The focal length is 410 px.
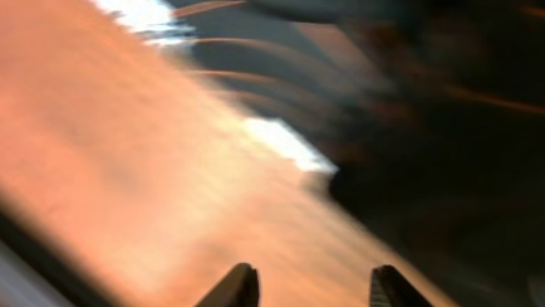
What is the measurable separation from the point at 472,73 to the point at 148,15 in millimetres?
97

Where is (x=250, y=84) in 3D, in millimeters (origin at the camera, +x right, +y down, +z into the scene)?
(-6, -21, 125)

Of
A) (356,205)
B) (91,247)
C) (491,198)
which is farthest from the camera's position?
(91,247)

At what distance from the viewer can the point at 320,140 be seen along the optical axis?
0.402 ft

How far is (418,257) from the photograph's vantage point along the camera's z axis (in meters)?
0.13

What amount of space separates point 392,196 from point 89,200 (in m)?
0.14

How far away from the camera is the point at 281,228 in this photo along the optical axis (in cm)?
14.9

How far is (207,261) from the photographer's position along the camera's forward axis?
0.592ft

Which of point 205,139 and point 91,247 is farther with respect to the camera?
point 91,247

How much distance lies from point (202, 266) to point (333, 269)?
6.4 centimetres

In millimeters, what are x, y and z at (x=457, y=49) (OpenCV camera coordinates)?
(44, -25, 92)

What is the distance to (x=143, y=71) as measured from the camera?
14.2 cm

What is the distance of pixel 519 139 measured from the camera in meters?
0.10

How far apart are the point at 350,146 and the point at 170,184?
0.08 m

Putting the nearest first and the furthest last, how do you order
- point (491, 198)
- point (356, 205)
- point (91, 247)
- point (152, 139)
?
point (491, 198) → point (356, 205) → point (152, 139) → point (91, 247)

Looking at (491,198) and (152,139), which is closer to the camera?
(491,198)

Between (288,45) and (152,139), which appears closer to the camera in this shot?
(288,45)

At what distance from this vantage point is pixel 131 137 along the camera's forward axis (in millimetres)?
163

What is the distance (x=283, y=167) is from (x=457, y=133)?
5.6 centimetres

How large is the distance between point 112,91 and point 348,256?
0.10 metres

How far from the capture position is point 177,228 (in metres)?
0.18

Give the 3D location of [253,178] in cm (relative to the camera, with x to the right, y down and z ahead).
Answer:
(-0.6, 0.8, 14.3)

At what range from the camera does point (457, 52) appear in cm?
9.2
